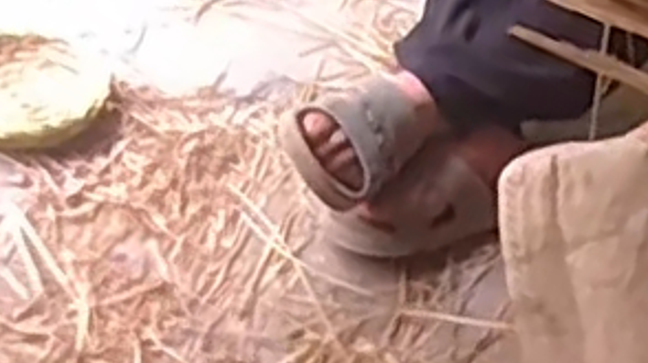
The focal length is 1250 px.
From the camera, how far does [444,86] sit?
50.02 inches

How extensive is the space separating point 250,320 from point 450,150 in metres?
0.27

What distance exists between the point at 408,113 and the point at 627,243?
1.779ft

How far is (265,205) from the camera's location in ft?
4.42

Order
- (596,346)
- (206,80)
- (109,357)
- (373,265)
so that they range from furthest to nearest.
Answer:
(206,80)
(373,265)
(109,357)
(596,346)

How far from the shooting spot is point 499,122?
51.24 inches

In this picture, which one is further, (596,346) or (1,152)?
(1,152)

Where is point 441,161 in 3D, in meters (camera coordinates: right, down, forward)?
(0.122, -0.020, 1.289)

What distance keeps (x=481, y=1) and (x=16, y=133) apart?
518 mm

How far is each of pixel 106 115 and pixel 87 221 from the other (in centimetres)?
15.7

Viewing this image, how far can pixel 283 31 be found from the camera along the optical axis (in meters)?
1.60

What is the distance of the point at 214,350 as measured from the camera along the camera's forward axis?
118.6 cm

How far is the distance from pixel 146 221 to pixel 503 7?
17.30 inches

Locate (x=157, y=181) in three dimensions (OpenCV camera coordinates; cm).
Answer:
(-17.9, 0.0, 134.2)

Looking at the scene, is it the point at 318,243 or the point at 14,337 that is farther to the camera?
the point at 318,243

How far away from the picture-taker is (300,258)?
1302mm

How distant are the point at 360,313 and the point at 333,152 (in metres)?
0.17

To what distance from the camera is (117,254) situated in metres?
1.26

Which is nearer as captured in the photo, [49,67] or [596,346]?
[596,346]

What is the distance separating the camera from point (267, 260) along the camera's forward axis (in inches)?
50.94

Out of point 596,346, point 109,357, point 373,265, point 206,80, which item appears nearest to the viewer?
point 596,346

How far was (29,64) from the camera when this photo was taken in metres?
1.43

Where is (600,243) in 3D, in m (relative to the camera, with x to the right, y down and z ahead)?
(0.162, 0.036, 0.730)
